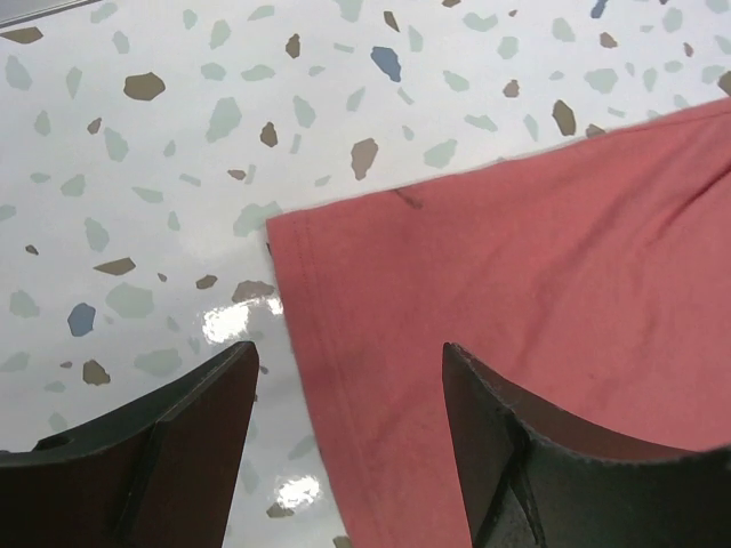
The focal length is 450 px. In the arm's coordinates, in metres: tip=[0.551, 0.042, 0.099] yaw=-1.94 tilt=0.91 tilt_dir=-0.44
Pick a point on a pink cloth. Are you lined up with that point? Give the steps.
Pink cloth: pixel (572, 263)
Going straight down, the gripper lands at: (340, 335)
Gap right in the image ~ 0.128 m
Gap up in the image ~ 0.039 m
Image right, in the arm's axes = (cos(yaw), sin(yaw)) = (cos(-1.94), sin(-1.94)) = (-0.361, -0.933)
Image up, in the arm's axes = (-sin(yaw), cos(yaw)) = (0.933, -0.361)
Move = gap right * image right + gap up * image up = 0.128 * (-0.361, -0.933) + 0.039 * (0.933, -0.361) = (-0.010, -0.134) m
Target = tip + move = (0.551, 0.042) + (-0.010, -0.134) = (0.541, -0.092) m
Distance to move = sqrt((-0.010)**2 + (-0.134)**2) = 0.134 m
Lined up (within 0.02 m)? 0.134 >= 0.02, so no
